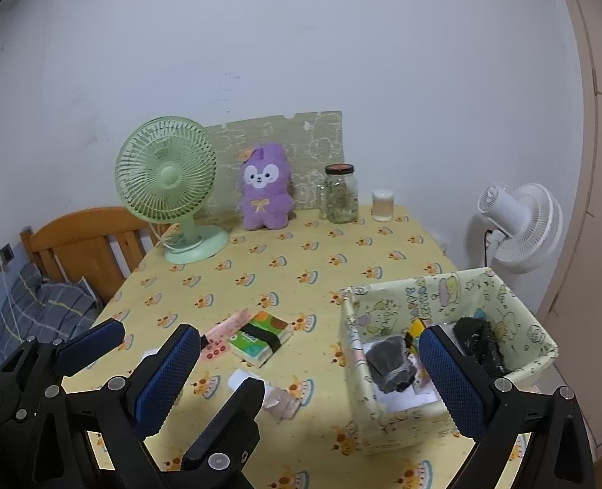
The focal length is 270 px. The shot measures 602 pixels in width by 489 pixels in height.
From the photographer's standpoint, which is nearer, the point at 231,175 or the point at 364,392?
the point at 364,392

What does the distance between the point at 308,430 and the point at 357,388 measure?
0.095m

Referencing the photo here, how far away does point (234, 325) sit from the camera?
0.341 m

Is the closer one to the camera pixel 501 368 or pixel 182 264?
pixel 501 368

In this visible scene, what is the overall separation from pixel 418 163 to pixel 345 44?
396mm

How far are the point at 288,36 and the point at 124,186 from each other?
1.774 ft

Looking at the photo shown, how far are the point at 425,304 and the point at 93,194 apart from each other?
1.022 m

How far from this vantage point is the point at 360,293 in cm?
27.2

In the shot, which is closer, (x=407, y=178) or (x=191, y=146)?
(x=191, y=146)

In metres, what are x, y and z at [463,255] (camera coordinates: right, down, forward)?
(0.592, 0.036, 0.836)

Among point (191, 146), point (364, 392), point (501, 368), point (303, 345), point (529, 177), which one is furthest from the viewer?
point (529, 177)

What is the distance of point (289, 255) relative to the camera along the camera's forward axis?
0.546 meters

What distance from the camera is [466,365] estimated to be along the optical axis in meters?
0.071

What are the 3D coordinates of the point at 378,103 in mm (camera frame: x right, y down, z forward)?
(206, -384, 623)

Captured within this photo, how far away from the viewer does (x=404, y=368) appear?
22.9cm

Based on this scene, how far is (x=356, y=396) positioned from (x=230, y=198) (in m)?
0.667

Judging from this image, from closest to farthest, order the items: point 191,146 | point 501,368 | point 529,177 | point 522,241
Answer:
point 501,368
point 191,146
point 522,241
point 529,177

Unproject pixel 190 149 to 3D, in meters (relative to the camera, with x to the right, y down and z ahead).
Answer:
(-0.211, -0.182, 0.453)

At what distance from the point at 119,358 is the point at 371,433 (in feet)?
1.246

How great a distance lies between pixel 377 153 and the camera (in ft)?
2.263

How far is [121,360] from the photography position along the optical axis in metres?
0.313

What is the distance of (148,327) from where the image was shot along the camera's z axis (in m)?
0.382

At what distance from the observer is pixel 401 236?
57.0 centimetres
